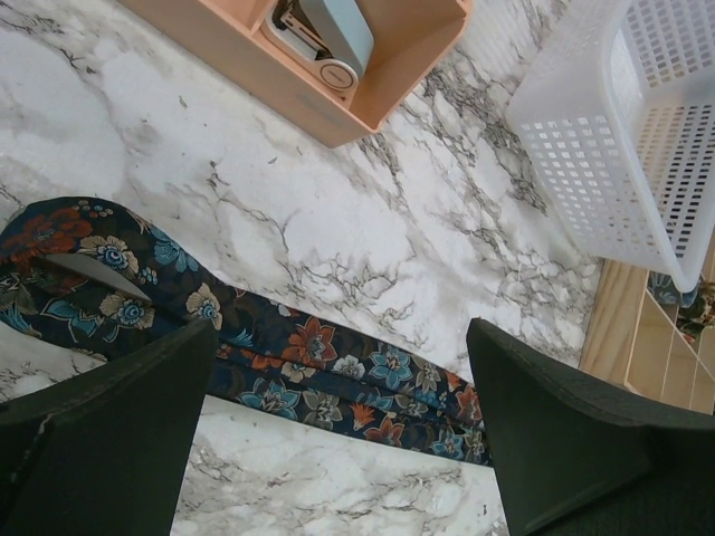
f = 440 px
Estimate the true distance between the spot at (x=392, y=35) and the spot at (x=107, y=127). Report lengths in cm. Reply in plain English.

The distance from the spot at (x=392, y=35) to the spot at (x=107, y=127) is 16.2 centimeters.

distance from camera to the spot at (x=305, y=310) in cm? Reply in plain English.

From the lens, the spot at (x=305, y=310) is about 27.0 centimeters away.

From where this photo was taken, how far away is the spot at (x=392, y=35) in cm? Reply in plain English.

The distance between the lens and the spot at (x=392, y=35) is 25.2 centimeters.

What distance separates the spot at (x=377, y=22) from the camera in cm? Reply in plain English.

Seen from the camera, the spot at (x=377, y=22) lies at a depth of 24.8 centimeters.

